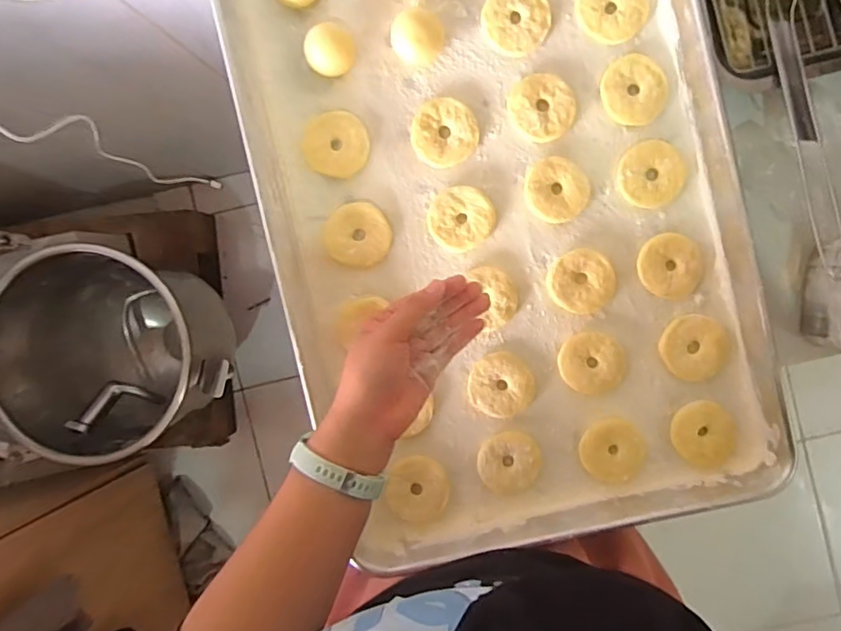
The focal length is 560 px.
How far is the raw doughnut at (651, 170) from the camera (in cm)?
51.6
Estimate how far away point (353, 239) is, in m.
0.512
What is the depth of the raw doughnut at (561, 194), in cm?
52.2
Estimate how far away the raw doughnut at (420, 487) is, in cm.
52.6
